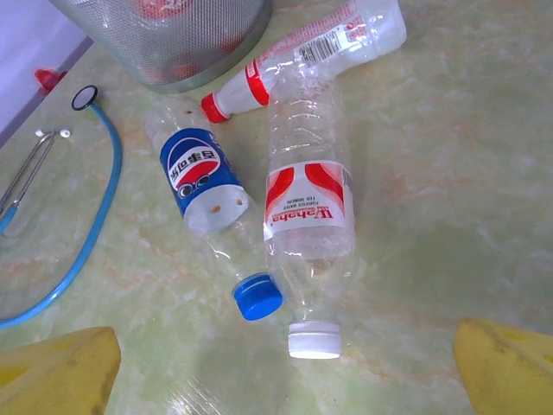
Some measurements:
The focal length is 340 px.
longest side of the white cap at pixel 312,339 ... 3.1 cm
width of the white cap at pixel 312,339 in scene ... 2.1 cm
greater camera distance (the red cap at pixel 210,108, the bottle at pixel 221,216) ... the red cap
